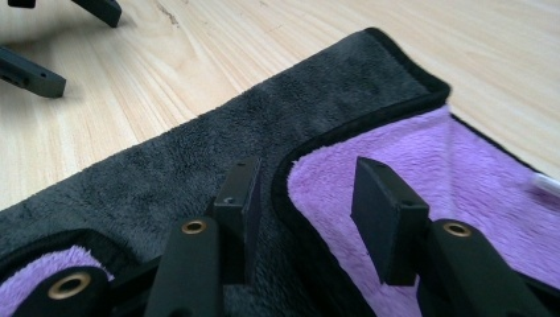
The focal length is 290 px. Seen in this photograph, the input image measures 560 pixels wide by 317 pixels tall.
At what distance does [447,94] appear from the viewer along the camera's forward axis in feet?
0.498

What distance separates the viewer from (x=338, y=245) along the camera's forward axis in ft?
0.405

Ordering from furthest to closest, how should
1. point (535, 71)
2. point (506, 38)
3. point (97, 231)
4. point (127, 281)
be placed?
point (506, 38), point (535, 71), point (97, 231), point (127, 281)

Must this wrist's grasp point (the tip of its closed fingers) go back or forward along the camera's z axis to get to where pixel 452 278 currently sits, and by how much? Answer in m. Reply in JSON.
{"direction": "back", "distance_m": 0.059}

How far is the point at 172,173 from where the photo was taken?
15.0 centimetres

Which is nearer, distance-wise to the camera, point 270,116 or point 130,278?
point 130,278

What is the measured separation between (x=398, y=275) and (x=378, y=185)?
0.024 meters

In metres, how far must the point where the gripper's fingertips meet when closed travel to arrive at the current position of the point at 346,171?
0.037

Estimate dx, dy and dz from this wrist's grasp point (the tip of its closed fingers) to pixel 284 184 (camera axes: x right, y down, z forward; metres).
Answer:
(-0.006, 0.006, 0.026)

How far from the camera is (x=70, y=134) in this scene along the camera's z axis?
194 millimetres

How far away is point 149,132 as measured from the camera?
0.621 ft

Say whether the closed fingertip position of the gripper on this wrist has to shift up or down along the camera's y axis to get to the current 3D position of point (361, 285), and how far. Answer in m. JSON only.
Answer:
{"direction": "down", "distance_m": 0.041}

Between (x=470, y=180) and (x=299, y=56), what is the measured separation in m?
0.145

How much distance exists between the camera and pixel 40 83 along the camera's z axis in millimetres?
199

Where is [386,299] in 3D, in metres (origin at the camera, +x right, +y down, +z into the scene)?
(0.034, 0.044, 0.090)

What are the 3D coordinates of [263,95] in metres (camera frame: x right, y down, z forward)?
(-0.010, -0.037, 0.171)

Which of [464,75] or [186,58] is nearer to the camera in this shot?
[464,75]

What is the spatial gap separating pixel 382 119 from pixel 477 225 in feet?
0.219

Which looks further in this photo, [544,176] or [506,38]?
[506,38]

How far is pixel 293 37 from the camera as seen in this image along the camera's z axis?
239 mm

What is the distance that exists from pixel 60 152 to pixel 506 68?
1.012 ft

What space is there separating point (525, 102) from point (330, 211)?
0.503 ft

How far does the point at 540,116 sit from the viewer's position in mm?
173

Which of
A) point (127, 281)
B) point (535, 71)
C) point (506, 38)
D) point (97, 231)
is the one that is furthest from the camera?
point (506, 38)

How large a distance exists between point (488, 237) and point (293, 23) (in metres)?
0.213

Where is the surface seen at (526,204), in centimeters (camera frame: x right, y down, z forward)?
(12.0, 2.2, 13.8)

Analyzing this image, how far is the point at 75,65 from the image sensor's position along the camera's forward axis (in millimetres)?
240
